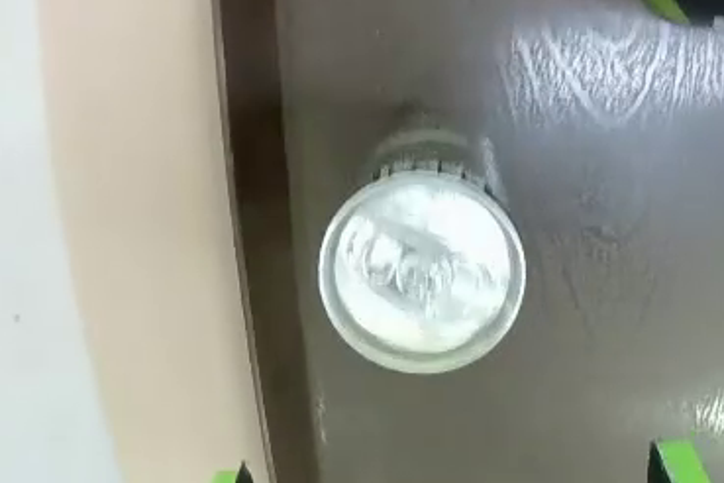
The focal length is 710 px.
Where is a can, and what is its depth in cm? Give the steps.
Pixel: (420, 252)
Edges: (341, 208), (520, 298)
Size in pixels = √((520 - 341)² + (298 - 208)²) = 200 px
Real size ≈ 5.0 cm
Distance from the camera = focal length · real size / size in pixels = 710 · 5.0 / 200 = 17.8 cm
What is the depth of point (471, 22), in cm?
26.6
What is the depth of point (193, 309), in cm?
31.1
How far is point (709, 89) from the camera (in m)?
0.274
